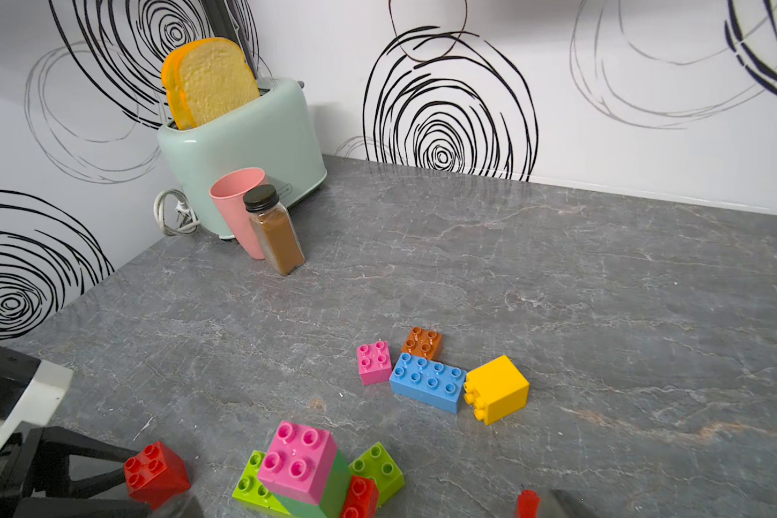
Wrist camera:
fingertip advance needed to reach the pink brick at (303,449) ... 3.1 inches
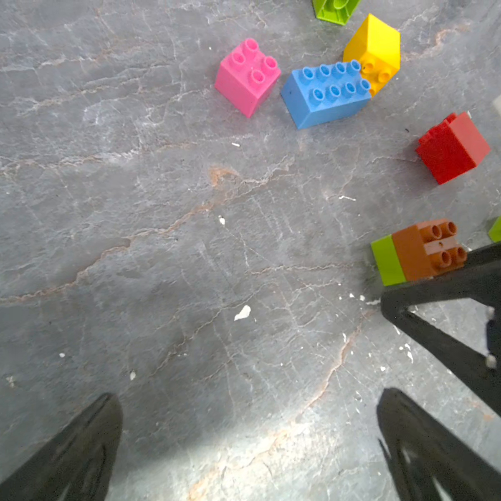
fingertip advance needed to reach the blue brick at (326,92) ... 6.6 inches
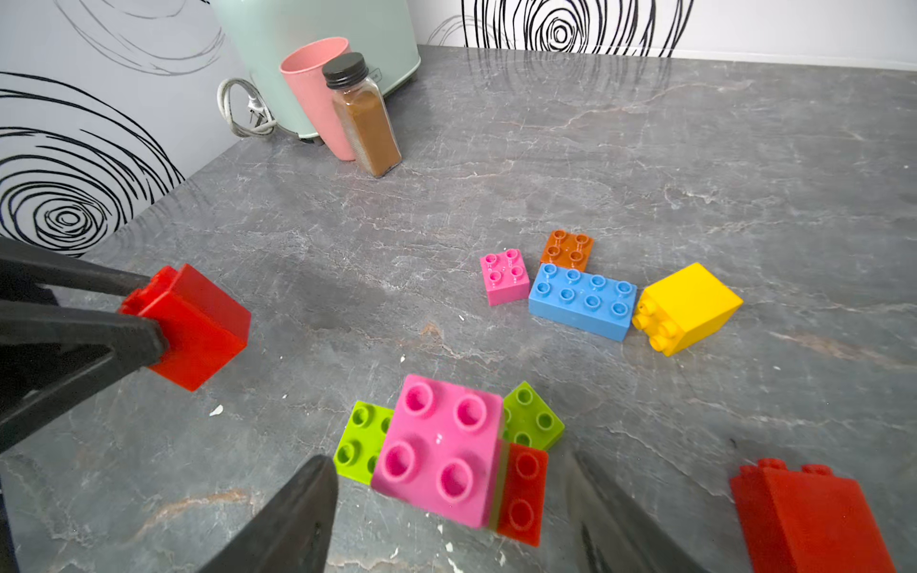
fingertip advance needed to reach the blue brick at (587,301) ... 4.8 inches
